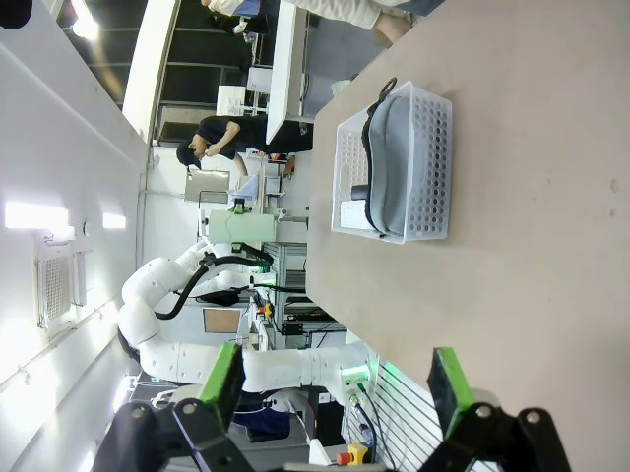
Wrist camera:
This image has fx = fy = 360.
Relative to the camera, the grey pouch seen at (394, 167) sits at a depth of 455 millimeters.
The distance between the lens and the point at (528, 441) is 76 millimeters.
The tan tabletop seen at (532, 237) is at a depth of 313 millimeters.
The z-distance from the camera to the point at (471, 141) is 407 millimeters.
The camera's distance to the point at (315, 328) comes out to 2504 millimeters.
In camera coordinates, the point at (62, 418) has a depth of 2201 millimeters.
